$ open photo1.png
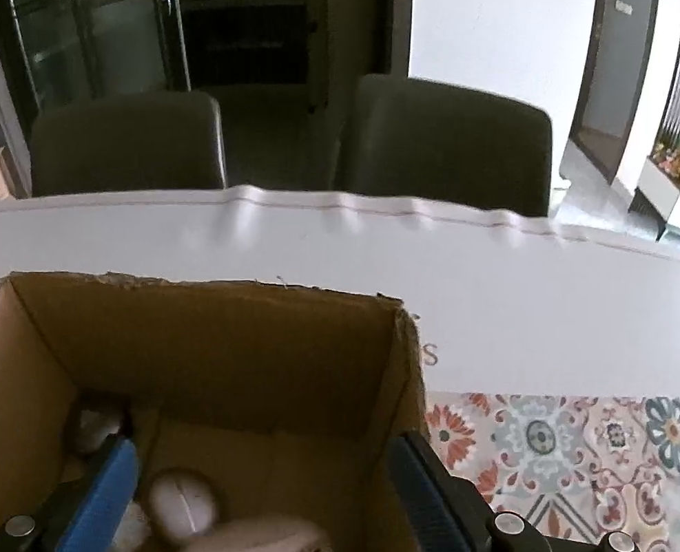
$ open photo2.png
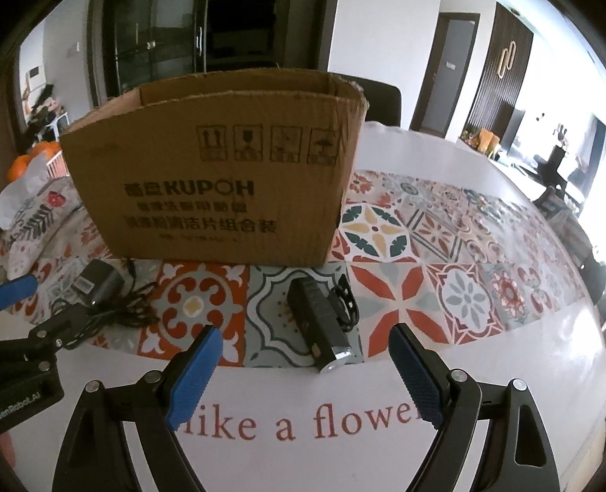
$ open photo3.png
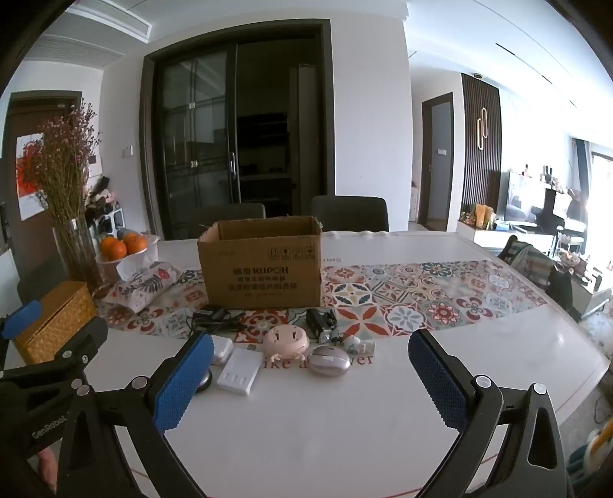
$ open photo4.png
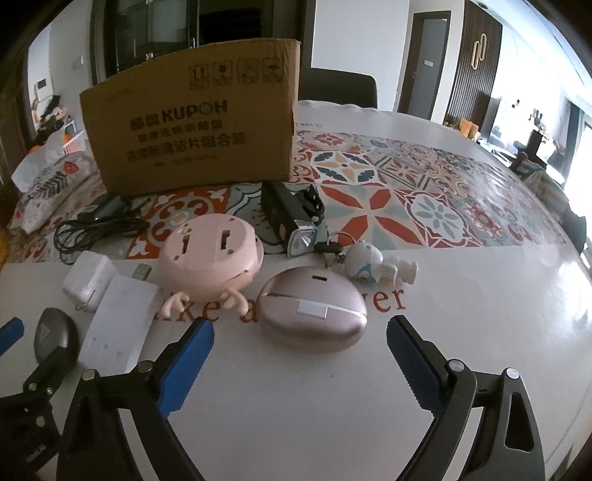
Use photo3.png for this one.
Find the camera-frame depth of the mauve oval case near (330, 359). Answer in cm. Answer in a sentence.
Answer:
The z-distance from the camera to the mauve oval case near (330, 359) is 31.1 cm.
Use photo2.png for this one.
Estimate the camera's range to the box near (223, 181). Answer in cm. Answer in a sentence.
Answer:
The camera sees the box near (223, 181) at a depth of 14.5 cm.
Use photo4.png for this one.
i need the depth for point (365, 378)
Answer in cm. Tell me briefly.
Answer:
The z-distance from the camera to point (365, 378) is 11.5 cm.
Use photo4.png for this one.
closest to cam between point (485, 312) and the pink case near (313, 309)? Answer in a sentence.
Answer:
Comparing how far point (485, 312) and the pink case near (313, 309) are from the camera, the nearer is the pink case near (313, 309).
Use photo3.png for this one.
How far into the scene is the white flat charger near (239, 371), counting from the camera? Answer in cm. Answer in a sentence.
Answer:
Seen from the camera, the white flat charger near (239, 371) lies at a depth of 30.4 cm.
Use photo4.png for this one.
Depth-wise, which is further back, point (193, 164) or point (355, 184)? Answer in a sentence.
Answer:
When point (193, 164) and point (355, 184) are compared by camera distance, the farther is point (355, 184).
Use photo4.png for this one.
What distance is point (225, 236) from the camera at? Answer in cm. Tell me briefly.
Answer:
Along the camera's viewing axis, point (225, 236) is 14.0 cm out.
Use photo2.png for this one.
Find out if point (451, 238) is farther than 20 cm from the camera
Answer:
yes
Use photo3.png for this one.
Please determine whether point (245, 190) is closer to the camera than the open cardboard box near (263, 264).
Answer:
no
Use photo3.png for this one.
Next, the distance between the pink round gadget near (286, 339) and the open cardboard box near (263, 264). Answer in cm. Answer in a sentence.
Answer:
From the pink round gadget near (286, 339) to the open cardboard box near (263, 264) it is 14.6 cm.
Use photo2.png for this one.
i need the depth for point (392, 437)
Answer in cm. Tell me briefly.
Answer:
The photo places point (392, 437) at a depth of 12.3 cm.
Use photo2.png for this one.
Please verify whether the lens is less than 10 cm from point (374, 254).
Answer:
no
